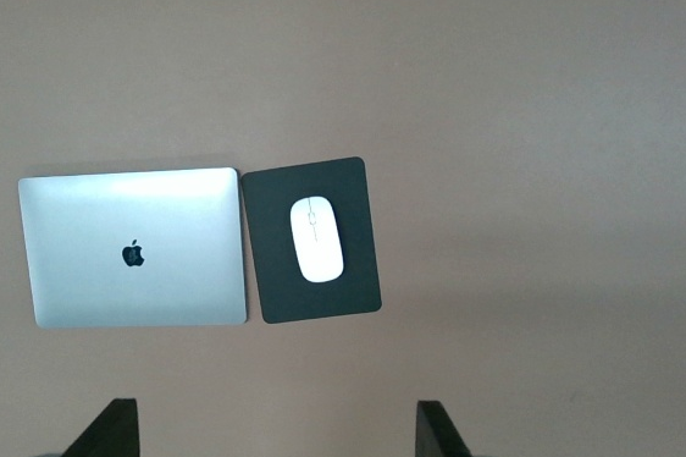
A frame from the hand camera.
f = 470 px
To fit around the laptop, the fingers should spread 8.2 in.
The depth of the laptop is 25.3 in.
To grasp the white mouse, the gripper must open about 2.2 in.
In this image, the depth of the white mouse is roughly 24.2 in.
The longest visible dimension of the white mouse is 4.4 in.
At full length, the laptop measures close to 12.0 in.
